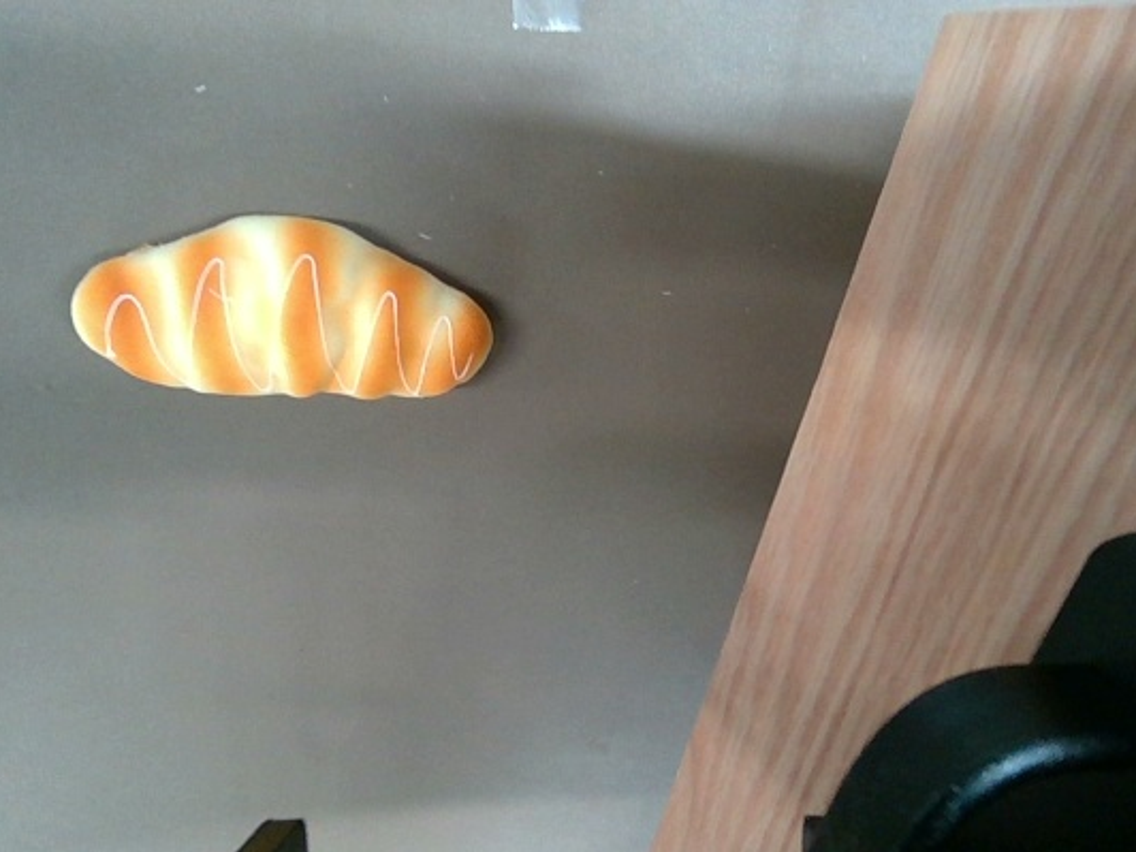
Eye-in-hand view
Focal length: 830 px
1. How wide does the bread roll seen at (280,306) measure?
Around 5.9 centimeters across.
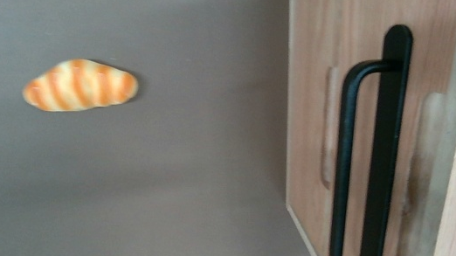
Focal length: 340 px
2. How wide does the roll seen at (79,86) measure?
Around 6.2 centimeters across.
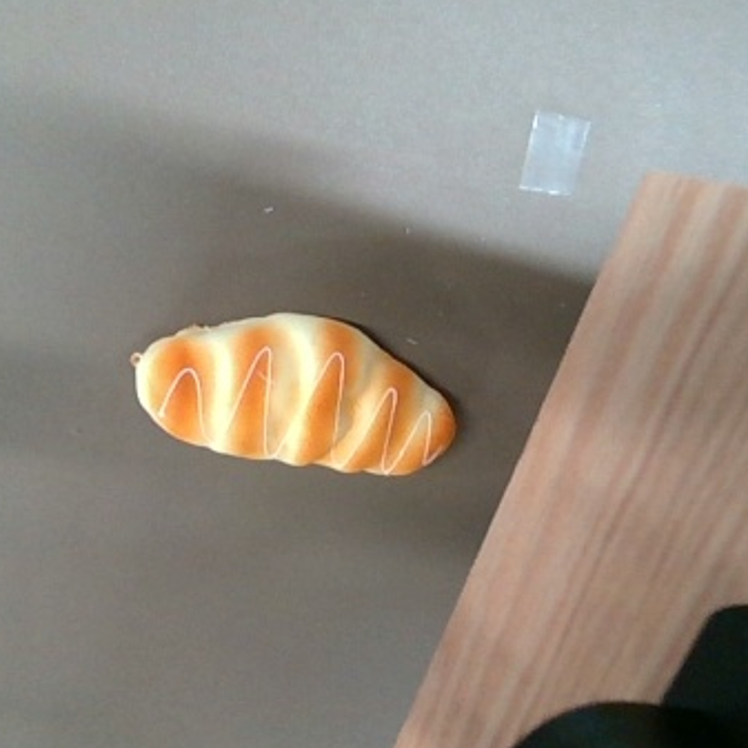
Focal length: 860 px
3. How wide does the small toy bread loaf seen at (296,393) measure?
Around 5.8 centimeters across.
